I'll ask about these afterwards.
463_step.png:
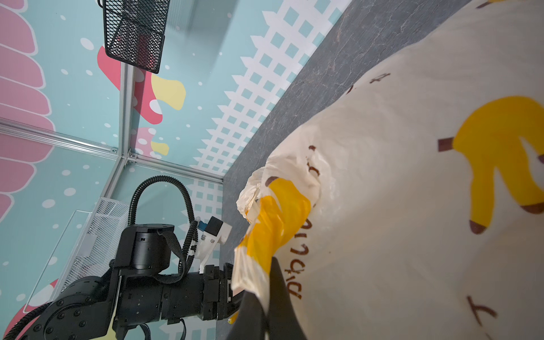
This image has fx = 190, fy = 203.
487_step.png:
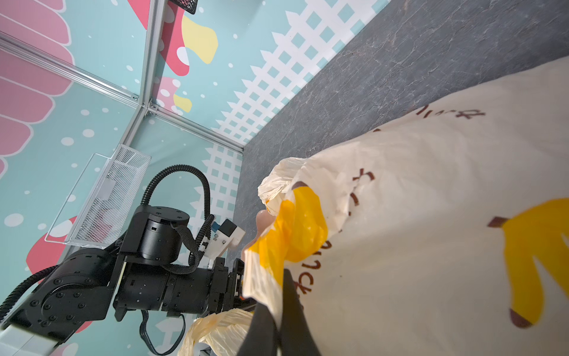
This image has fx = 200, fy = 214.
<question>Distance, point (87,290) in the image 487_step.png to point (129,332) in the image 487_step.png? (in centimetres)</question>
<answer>Roughly 49.5 centimetres.</answer>
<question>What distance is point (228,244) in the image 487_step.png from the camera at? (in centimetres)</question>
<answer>Roughly 35.1 centimetres.</answer>
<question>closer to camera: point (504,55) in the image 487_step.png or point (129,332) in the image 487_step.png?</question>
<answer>Point (504,55) in the image 487_step.png.</answer>
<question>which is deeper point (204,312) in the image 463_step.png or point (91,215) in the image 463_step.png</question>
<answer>Point (91,215) in the image 463_step.png.</answer>
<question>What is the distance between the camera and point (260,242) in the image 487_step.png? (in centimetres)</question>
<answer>Roughly 9.4 centimetres.</answer>
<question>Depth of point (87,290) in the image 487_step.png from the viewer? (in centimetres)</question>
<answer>Roughly 22.0 centimetres.</answer>
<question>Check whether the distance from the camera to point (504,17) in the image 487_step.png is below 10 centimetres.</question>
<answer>No.</answer>
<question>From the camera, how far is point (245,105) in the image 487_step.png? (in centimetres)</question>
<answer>Roughly 76.0 centimetres.</answer>
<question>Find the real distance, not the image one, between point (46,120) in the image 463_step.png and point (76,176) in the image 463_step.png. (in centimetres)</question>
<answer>Roughly 20.1 centimetres.</answer>
